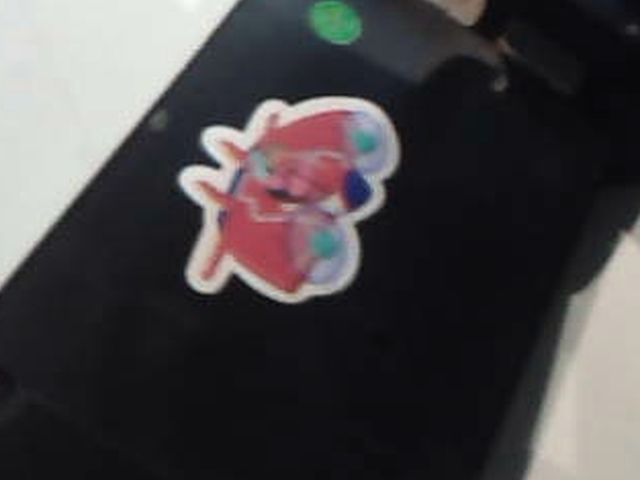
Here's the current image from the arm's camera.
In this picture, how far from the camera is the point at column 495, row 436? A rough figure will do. approx. 152 millimeters
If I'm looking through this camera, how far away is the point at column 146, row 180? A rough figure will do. approx. 151 millimeters
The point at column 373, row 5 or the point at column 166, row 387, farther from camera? the point at column 373, row 5
